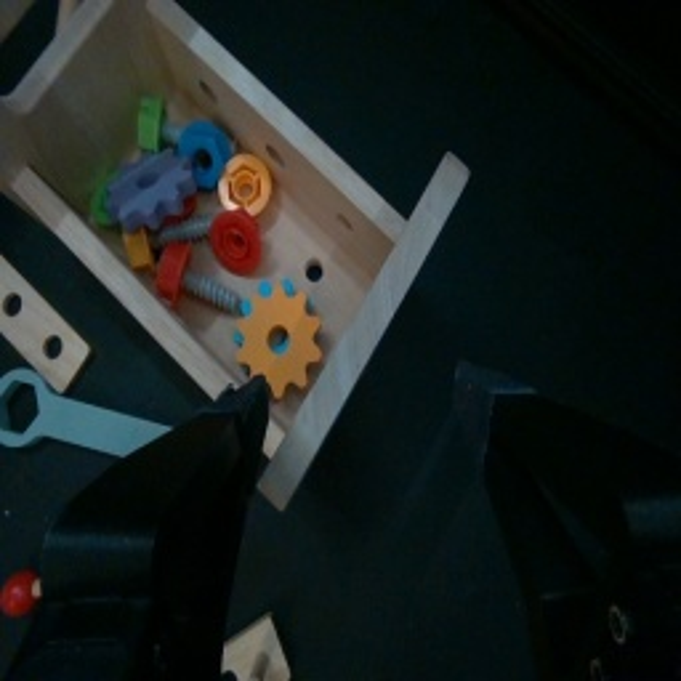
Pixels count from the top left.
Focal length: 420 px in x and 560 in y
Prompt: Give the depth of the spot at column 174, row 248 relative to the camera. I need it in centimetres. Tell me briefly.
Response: Somewhere near 24.9 cm.

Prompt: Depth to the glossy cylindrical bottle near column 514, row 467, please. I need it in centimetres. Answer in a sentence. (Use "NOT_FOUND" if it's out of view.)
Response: NOT_FOUND

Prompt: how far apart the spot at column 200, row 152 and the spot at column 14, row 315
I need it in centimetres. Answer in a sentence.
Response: I'd say 14.9 cm.

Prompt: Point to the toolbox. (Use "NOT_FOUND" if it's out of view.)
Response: column 400, row 267

